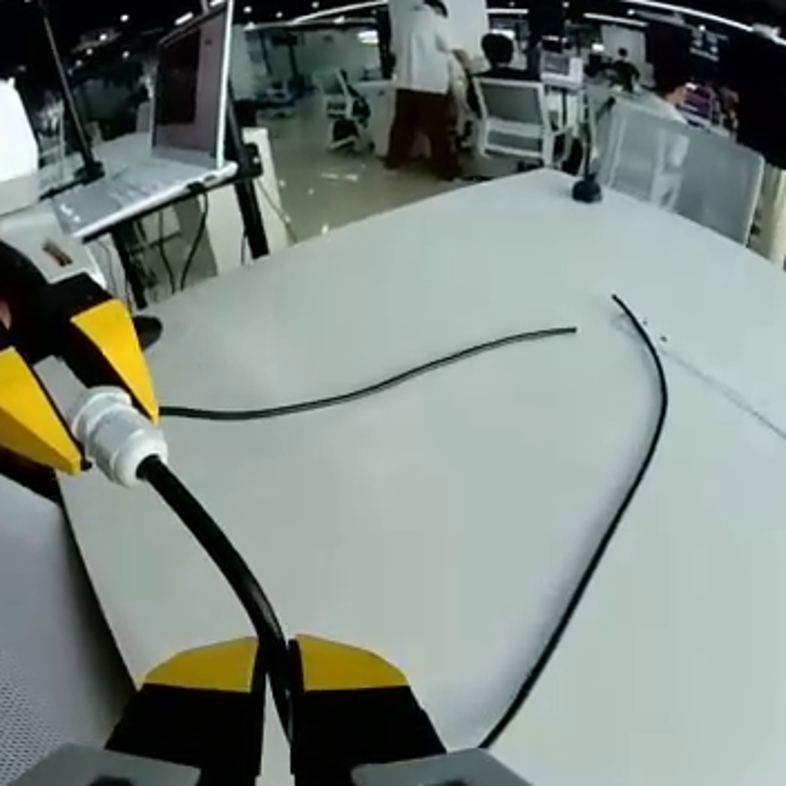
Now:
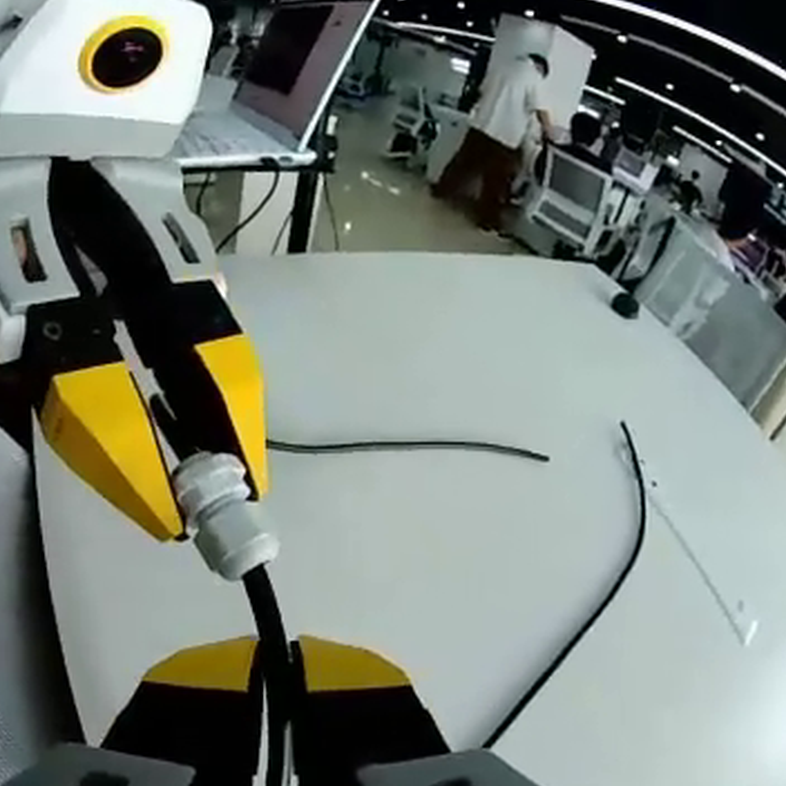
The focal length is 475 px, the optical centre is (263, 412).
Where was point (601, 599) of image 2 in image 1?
[638, 463]
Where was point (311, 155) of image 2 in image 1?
[232, 166]
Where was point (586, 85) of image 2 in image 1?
[488, 9]
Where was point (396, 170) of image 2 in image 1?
[346, 158]
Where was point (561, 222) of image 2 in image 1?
[513, 145]
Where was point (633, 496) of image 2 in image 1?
[644, 358]
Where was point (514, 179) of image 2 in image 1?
[456, 123]
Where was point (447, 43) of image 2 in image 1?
[347, 21]
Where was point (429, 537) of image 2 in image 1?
[440, 458]
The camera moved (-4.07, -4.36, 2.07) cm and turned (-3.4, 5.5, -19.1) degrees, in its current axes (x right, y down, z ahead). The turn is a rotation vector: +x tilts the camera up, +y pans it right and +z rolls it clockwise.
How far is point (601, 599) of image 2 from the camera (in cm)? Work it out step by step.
In image 1: (638, 463)
Lens distortion: too large to triangulate
Depth by eye ≈ 30.7 cm
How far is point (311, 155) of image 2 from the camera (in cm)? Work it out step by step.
In image 1: (232, 166)
Lens distortion: too large to triangulate
Depth by eye ≈ 53.1 cm
